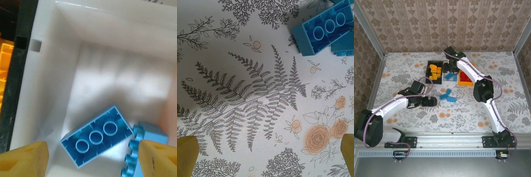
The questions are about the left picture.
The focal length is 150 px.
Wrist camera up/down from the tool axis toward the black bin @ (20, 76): Up.
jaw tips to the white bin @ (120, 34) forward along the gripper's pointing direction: 4.6 centimetres.
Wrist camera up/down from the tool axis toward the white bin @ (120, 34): Up.
